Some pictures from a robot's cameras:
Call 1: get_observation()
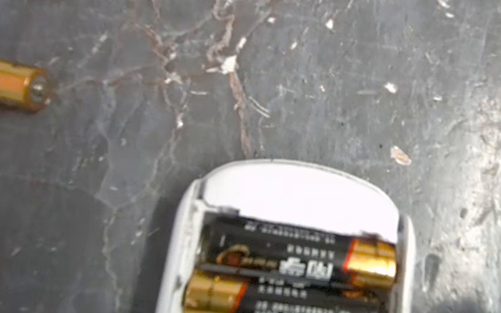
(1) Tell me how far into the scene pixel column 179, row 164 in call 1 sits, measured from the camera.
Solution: I'd say 11.6 centimetres.
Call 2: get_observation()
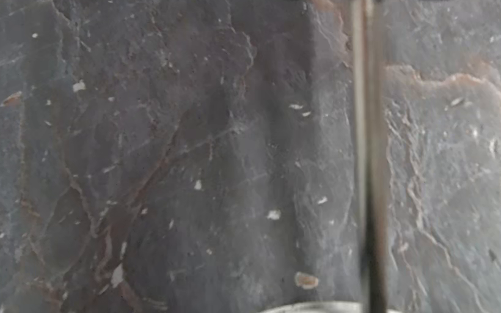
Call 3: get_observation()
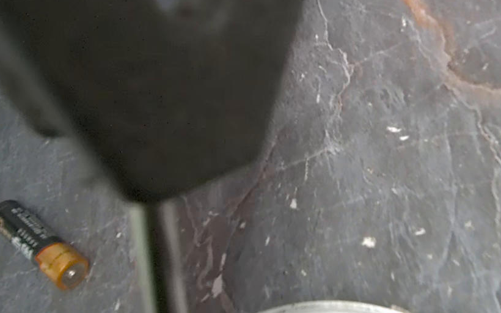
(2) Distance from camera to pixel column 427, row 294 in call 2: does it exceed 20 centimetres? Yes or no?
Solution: No.
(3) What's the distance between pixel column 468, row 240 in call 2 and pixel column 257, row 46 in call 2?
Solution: They're about 8.7 centimetres apart.
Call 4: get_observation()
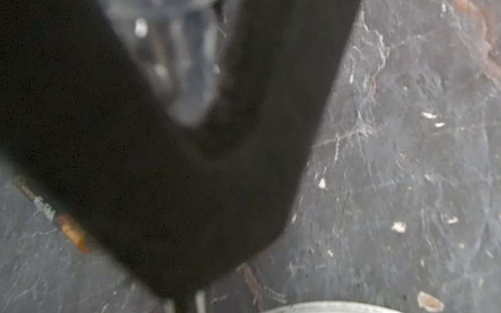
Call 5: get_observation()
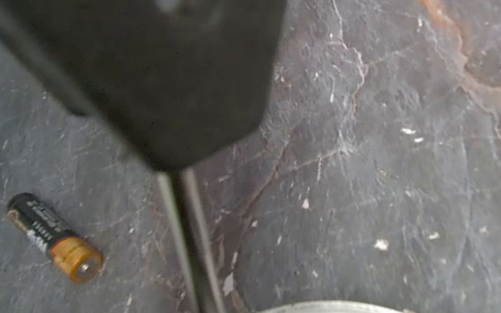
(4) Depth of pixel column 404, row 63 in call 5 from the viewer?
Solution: Its depth is about 12.3 centimetres.
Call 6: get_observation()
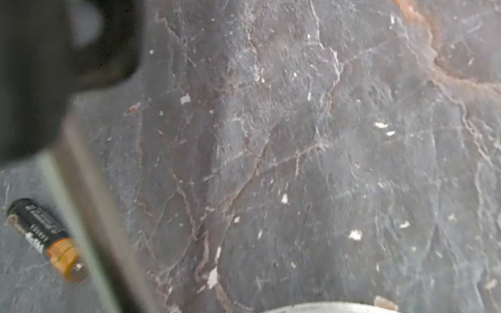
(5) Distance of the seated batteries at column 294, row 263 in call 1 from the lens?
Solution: Approximately 9.3 centimetres.
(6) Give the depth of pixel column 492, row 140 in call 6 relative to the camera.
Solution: 10.4 centimetres, roughly.
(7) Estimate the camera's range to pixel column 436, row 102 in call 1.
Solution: That's 11.3 centimetres.
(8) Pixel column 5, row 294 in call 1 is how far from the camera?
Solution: Its depth is about 11.4 centimetres.
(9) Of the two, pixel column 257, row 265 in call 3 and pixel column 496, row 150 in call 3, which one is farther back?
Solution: Pixel column 257, row 265 in call 3 is further away.
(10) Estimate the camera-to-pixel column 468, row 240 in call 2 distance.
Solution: That's 10.1 centimetres.
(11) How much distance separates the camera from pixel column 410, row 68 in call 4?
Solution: Looks like 12.1 centimetres.
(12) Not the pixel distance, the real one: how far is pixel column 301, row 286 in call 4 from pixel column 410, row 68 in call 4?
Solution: The distance is about 6.9 centimetres.
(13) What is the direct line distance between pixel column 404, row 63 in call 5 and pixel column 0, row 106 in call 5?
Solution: roughly 17.9 centimetres
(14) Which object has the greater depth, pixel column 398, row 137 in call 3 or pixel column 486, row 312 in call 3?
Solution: It's pixel column 398, row 137 in call 3.
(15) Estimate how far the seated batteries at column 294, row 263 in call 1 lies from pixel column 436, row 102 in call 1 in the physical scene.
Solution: roughly 6.1 centimetres
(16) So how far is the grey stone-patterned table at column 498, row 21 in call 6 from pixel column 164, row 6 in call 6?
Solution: Close to 13.8 centimetres.
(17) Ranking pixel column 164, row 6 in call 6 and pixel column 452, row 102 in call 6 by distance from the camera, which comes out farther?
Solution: That would be pixel column 164, row 6 in call 6.
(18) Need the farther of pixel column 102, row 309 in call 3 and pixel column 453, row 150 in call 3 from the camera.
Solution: I'd go with pixel column 102, row 309 in call 3.
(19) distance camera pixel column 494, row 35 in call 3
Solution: Maybe 11.2 centimetres.
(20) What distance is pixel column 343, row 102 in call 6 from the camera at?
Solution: About 13.1 centimetres.
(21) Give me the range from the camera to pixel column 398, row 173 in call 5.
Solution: I'd estimate 11.4 centimetres.
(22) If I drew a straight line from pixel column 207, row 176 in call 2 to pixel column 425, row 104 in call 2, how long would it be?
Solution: Looks like 6.9 centimetres.
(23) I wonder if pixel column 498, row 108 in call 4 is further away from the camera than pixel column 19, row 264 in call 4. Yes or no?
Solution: No.
